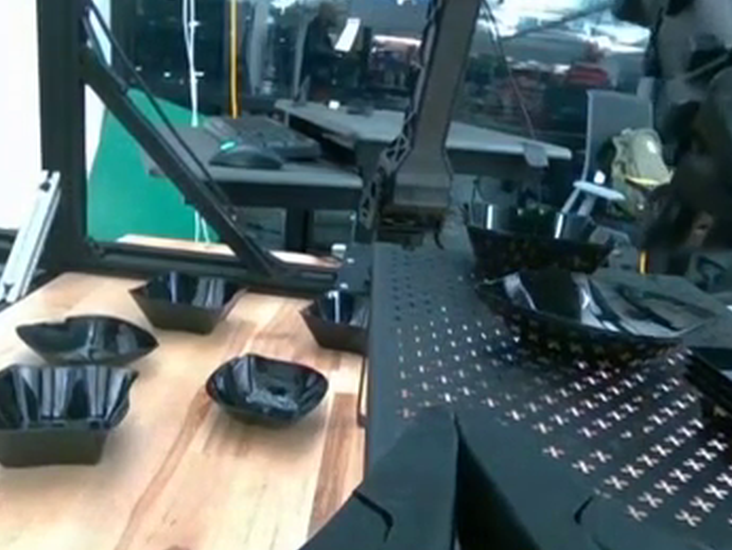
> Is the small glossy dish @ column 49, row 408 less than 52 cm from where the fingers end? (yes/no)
Yes.
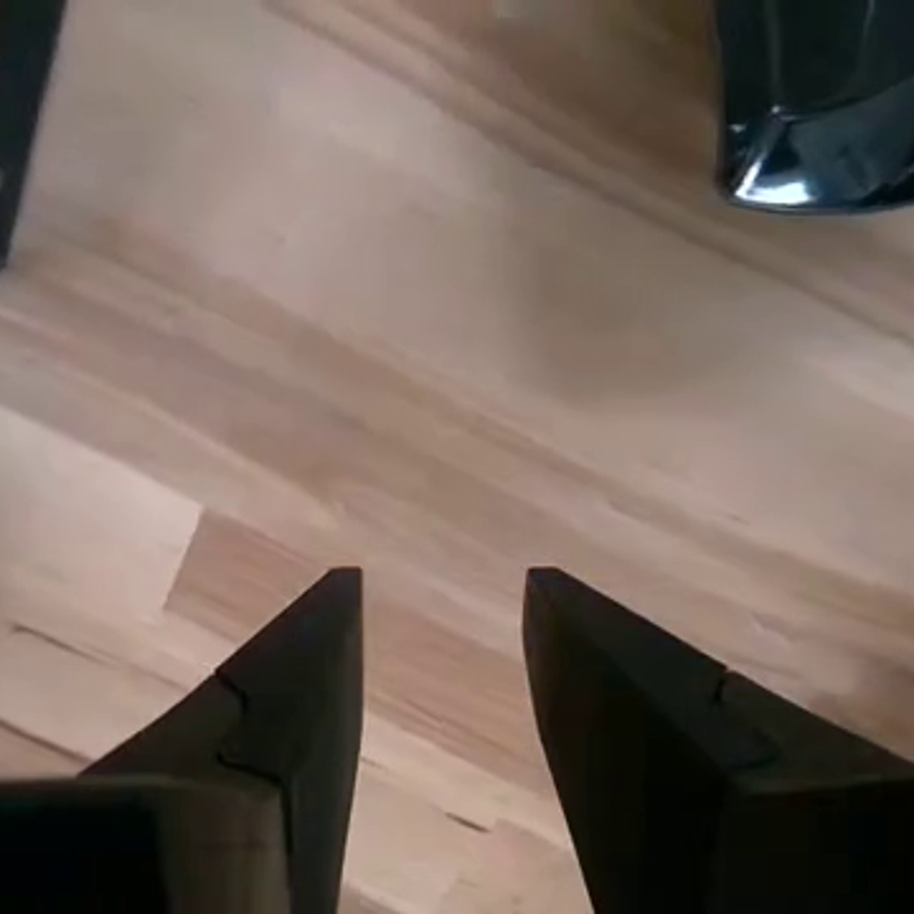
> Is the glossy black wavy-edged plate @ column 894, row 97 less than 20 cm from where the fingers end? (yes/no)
Yes.
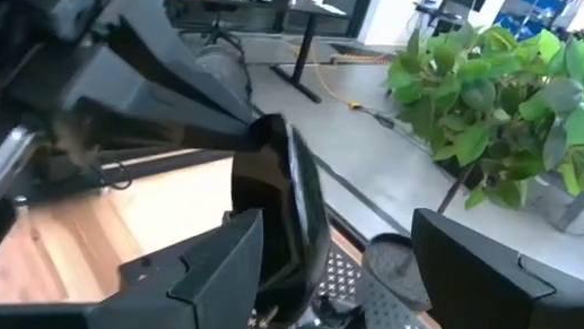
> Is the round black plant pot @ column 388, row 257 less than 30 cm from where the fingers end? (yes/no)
No.
